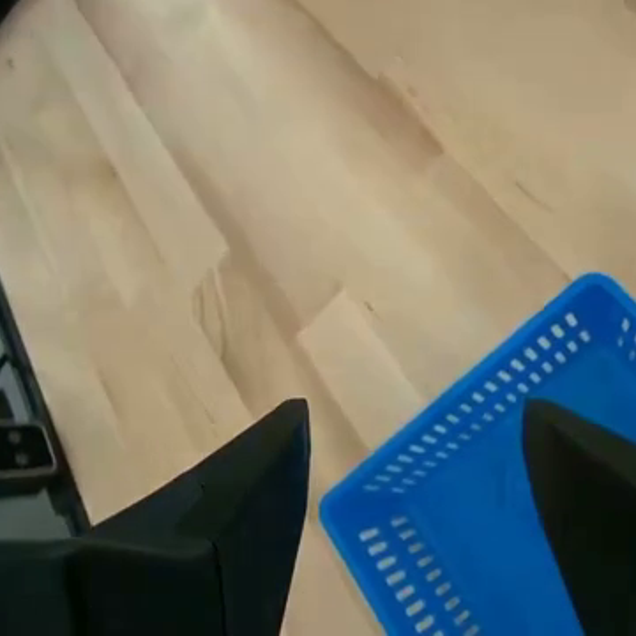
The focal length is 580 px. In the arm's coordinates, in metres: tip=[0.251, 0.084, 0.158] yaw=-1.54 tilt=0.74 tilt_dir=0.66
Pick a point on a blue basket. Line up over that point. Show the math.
Blue basket: at (431, 523)
Where the gripper would land: (577, 435)
Offset right in the image ≈ -0.071 m
Offset up in the image ≈ -0.042 m
Image right, in the arm's axes = (cos(yaw), sin(yaw)) = (cos(-1.54), sin(-1.54)) = (0.031, -1.000)
Image up, in the arm's axes = (-sin(yaw), cos(yaw)) = (1.000, 0.031)
Move = offset right × image right + offset up × image up = -0.071 × (0.031, -1.000) + (-0.042) × (1.000, 0.031) = (-0.044, 0.070) m
New position = tip + move = (0.251, 0.084) + (-0.044, 0.070) = (0.207, 0.154) m
Length of the move = √((-0.044)² + 0.070²) = 0.083 m
Already lined up (within 0.02 m)? 0.083 ≥ 0.02, so no
